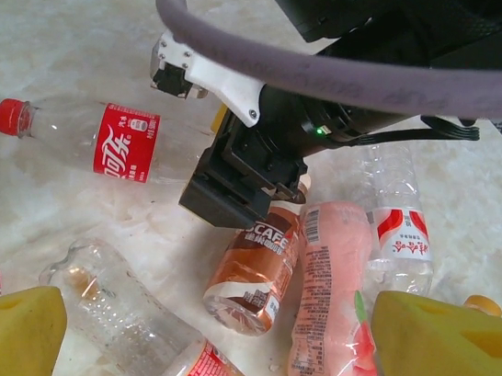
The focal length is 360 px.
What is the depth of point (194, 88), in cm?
22.7
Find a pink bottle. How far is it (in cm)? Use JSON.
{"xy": [331, 353], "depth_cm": 26.6}
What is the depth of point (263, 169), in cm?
23.3
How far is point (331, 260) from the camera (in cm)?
30.1
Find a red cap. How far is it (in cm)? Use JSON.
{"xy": [8, 112], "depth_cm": 29.8}
